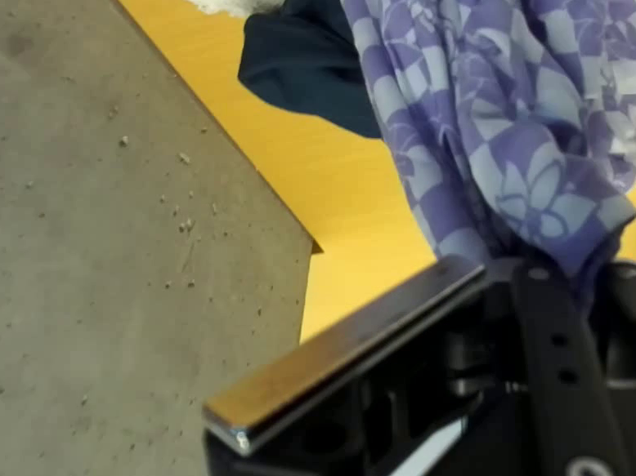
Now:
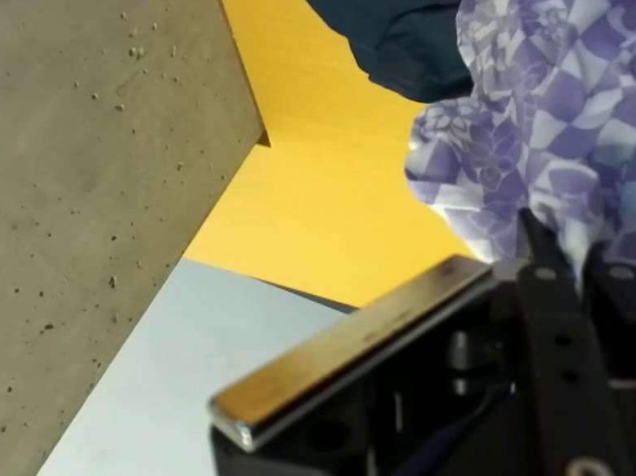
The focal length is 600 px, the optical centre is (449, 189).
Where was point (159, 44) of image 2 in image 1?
[200, 208]
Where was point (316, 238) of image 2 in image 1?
hidden
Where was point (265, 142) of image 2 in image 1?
[318, 250]
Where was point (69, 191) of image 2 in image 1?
[180, 383]
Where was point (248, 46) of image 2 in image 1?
[272, 171]
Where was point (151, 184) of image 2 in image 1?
[243, 340]
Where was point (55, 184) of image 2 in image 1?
[167, 383]
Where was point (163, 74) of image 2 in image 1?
[213, 234]
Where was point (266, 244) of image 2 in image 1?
hidden
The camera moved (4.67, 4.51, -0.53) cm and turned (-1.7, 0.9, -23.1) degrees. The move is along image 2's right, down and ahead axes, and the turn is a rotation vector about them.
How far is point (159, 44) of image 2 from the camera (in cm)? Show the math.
Same point in image 1: (200, 208)
Lens distortion: small
With the camera's turn undone = (200, 208) rotated by (1.7, -0.9, 23.1) degrees = (205, 89)
Shift in x = 205 − 159 = 46 px
Pixels from centre = 205 − 449 = -244 px
Depth = (focal length × move right − pixels from centre × move ahead) ÷ shift = (600 × 4.67 − (-244) × (-0.53)) ÷ 46 = (2802 − 129.32) ÷ 46 = 2672.68 ÷ 46 = 58.1 cm
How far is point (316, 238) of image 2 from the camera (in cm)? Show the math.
Same point in image 1: hidden, so can't triangulate
Depth ≈ 102.6 cm
